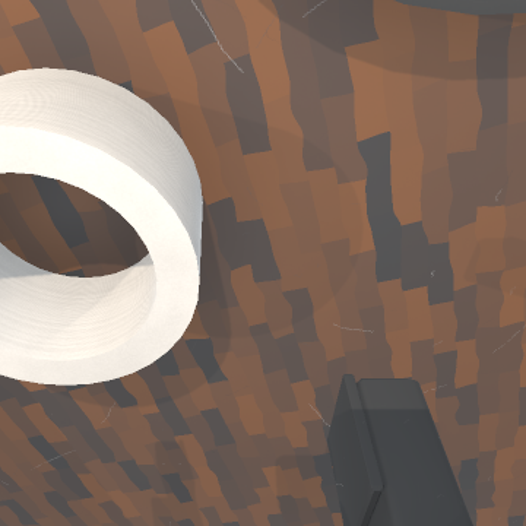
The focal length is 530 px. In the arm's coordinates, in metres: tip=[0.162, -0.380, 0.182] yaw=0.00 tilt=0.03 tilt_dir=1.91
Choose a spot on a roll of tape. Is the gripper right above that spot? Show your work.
Roll of tape: pixel (12, 292)
Spot straight below the gripper: (185, 144)
Offset right in the picture ≈ -0.070 m
Offset up in the picture ≈ -0.054 m
Picture right, in the arm's axes = (cos(yaw), sin(yaw)) = (cos(0.00), sin(0.00)) = (1.000, 0.000)
Picture up, in the arm's axes = (-sin(yaw), cos(yaw)) = (0.000, 1.000)
Move = offset right × picture right + offset up × picture up = -0.070 × (1.000, 0.000) + (-0.054) × (0.000, 1.000) = (-0.070, -0.054) m
Target = tip + move = (0.162, -0.380) + (-0.070, -0.054) = (0.092, -0.434) m
Length of the move = √((-0.070)² + (-0.054)²) = 0.088 m
Lined up (within 0.02 m)? 0.088 ≥ 0.02, so no
